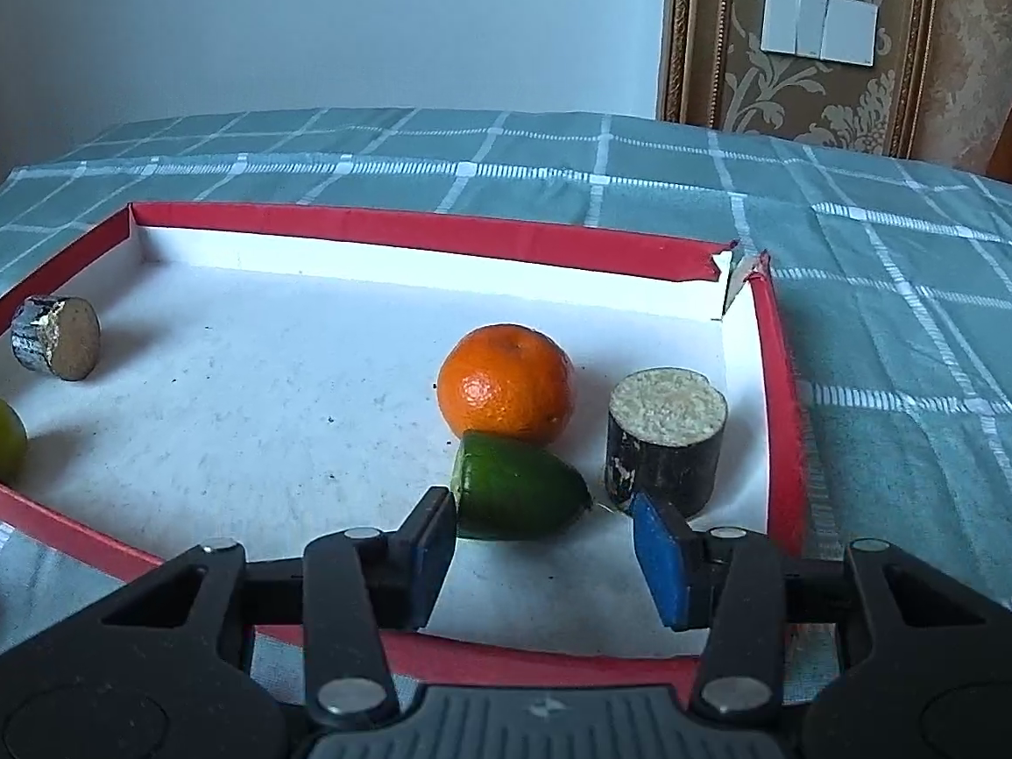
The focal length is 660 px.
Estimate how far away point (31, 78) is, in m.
0.659
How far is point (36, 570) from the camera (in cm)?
15.4
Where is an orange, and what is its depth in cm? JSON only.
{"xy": [506, 380], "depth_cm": 19.3}
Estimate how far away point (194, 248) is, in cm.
30.6
